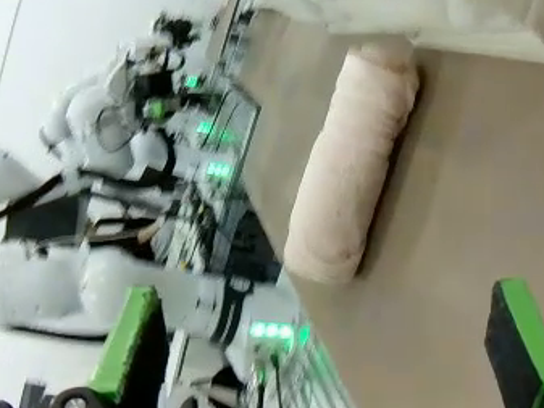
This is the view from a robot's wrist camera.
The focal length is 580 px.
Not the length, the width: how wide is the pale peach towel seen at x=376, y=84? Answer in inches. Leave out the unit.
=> 2.7
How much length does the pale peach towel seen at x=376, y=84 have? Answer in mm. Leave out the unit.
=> 215
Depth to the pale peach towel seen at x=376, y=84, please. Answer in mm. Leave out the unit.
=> 501
